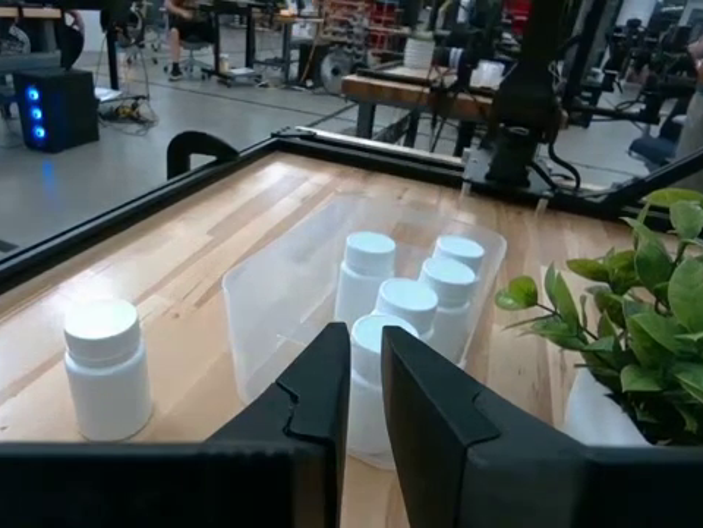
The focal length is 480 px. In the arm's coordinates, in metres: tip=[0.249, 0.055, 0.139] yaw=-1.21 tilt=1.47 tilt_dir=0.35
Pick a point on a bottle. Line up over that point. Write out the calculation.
Bottle: pixel (107, 357)
Going straight down, the gripper lands: below the image
Error right in the image ≈ -0.111 m
Error up in the image ≈ 0.103 m
Image right, in the arm's axes = (cos(yaw), sin(yaw)) = (cos(-1.21), sin(-1.21)) = (0.353, -0.936)
Image up, in the arm's axes = (-sin(yaw), cos(yaw)) = (0.936, 0.353)
Move = error right × image right + error up × image up = -0.111 × (0.353, -0.936) + 0.103 × (0.936, 0.353) = (0.057, 0.140) m
New position = tip + move = (0.249, 0.055) + (0.057, 0.140) = (0.306, 0.195) m
Distance to move = √(0.057² + 0.140²) = 0.151 m
Already lined up (within 0.02 m)? 0.151 ≥ 0.02, so no
